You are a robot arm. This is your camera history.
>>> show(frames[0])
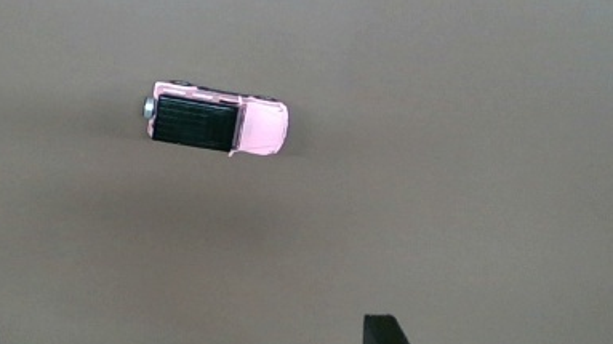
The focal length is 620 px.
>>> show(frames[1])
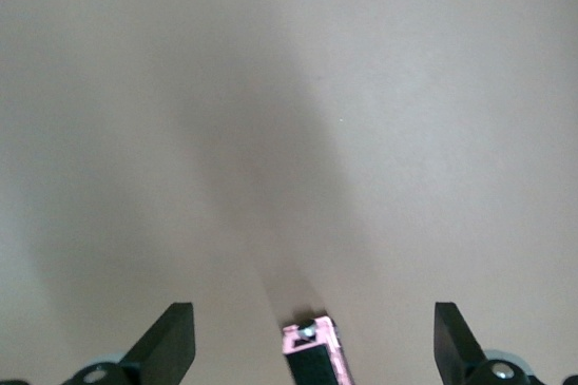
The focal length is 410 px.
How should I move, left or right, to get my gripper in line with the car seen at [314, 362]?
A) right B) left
B
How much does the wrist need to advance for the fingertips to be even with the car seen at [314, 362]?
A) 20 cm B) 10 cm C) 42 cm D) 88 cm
A
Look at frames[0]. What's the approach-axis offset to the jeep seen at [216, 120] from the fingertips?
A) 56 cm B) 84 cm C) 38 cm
C
